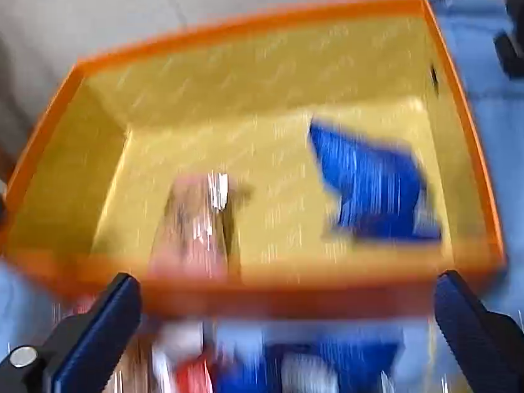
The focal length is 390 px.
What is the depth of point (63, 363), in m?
0.064
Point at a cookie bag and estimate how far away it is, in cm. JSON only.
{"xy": [196, 221], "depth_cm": 31.7}
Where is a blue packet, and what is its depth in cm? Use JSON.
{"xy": [372, 190], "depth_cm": 24.7}
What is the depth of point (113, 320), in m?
0.086
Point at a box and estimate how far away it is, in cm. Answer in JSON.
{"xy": [249, 34], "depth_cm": 30.9}
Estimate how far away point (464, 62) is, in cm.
36.6
